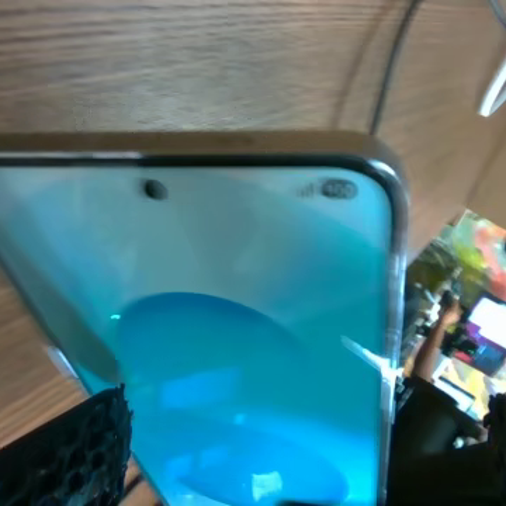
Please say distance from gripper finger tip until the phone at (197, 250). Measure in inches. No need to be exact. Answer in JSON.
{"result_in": 2}
